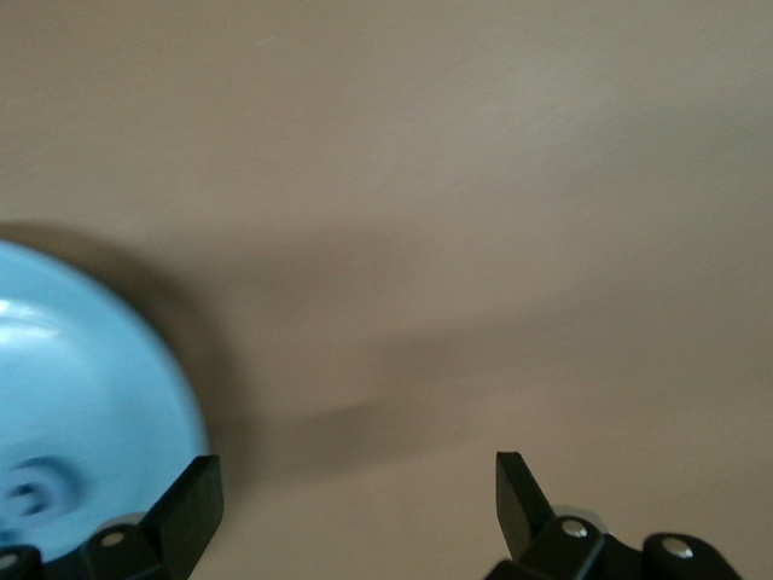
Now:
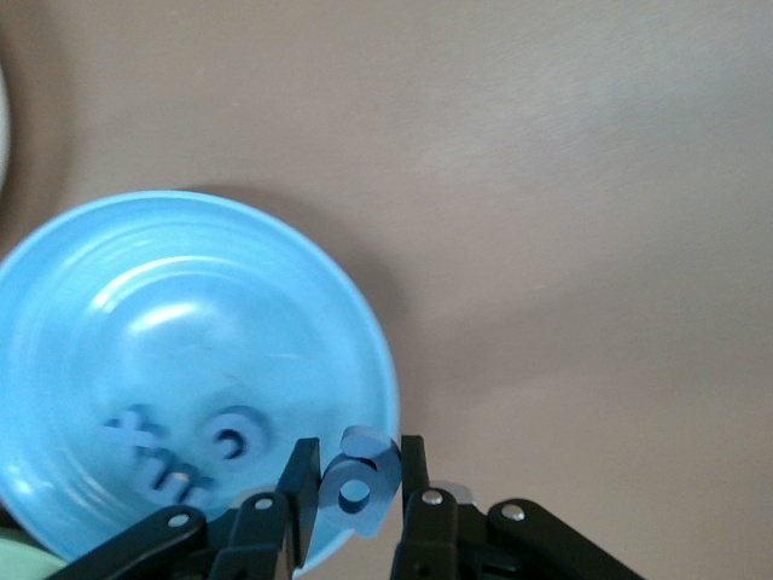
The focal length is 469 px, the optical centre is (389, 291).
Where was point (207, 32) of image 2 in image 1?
[32, 56]
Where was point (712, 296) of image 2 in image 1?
[549, 380]
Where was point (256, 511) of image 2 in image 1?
on the gripper
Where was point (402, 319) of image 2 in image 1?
[236, 378]
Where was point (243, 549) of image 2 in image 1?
on the gripper
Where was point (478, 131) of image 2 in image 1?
[325, 195]
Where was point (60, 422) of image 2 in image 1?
out of view
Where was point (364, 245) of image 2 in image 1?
[198, 301]
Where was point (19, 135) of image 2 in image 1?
out of view
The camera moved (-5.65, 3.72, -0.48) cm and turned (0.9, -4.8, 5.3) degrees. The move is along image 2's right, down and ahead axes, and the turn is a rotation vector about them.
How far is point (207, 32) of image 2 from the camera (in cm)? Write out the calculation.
In image 1: (32, 56)
Lens distortion: small
With the camera's turn undone = (32, 56) rotated by (-0.9, 4.8, -5.3) degrees = (75, 108)
Shift in x = 75 − 207 = -132 px
Pixels from centre = 75 − 389 = -314 px
Depth = (focal length × move right − pixels from centre × move ahead) / shift = (469 × (-5.65) − (-314) × (-0.48)) / (-132) = (-2649.85 − 150.72) / (-132) = -2800.57 / (-132) = 21.2 cm
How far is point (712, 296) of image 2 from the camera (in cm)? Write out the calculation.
In image 1: (549, 380)
Lens distortion: small
With the camera's turn undone = (549, 380) rotated by (-0.9, 4.8, -5.3) degrees = (603, 373)
Shift in x = 603 − 712 = -109 px
Pixels from centre = 603 − 389 = 214 px
Depth = (focal length × move right − pixels from centre × move ahead) / shift = (469 × (-5.65) − 214 × (-0.48)) / (-109) = (-2649.85 − (-102.72)) / (-109) = -2547.13 / (-109) = 23.4 cm
